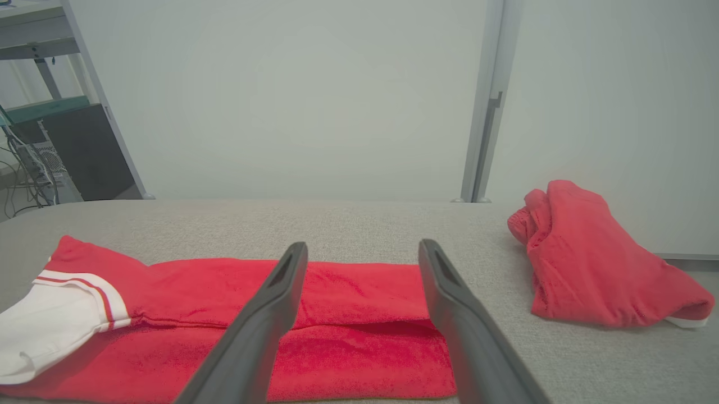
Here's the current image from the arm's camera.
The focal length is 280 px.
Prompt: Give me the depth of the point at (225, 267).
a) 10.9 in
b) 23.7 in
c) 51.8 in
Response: a

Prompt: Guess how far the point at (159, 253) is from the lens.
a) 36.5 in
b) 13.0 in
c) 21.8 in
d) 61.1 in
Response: b

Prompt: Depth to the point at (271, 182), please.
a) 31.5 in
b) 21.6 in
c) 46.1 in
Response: a

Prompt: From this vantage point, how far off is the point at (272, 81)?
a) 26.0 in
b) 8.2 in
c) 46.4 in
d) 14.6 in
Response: a

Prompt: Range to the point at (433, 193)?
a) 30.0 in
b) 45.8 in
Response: a

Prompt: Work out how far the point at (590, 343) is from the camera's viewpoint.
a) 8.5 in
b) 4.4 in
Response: a

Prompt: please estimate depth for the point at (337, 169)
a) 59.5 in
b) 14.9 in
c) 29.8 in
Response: c

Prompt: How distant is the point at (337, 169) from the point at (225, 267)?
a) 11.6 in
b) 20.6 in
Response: b

